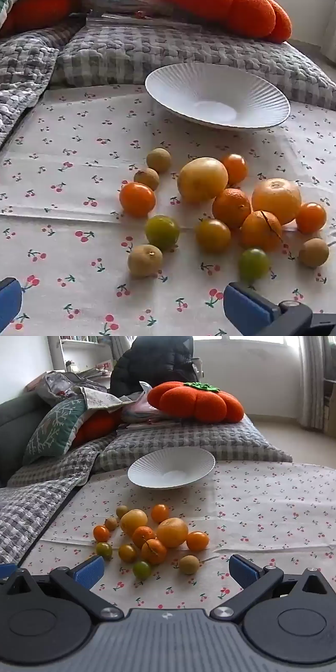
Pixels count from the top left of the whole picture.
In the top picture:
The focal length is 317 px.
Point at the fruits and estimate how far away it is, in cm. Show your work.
Pixel: (221, 209)
Edge pixels: (217, 196), (246, 217)
Span in pixels = sqrt((246 - 217)**2 + (217 - 196)**2) = 36 px
Physical span ~ 3.3 cm
Depth = focal length * physical span / span in pixels = 317 * 3.3 / 36 = 29.1 cm
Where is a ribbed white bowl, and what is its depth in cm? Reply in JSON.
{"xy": [216, 96], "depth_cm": 46.3}
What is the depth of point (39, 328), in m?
0.223
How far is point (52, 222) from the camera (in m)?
0.300
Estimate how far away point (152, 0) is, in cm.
61.3
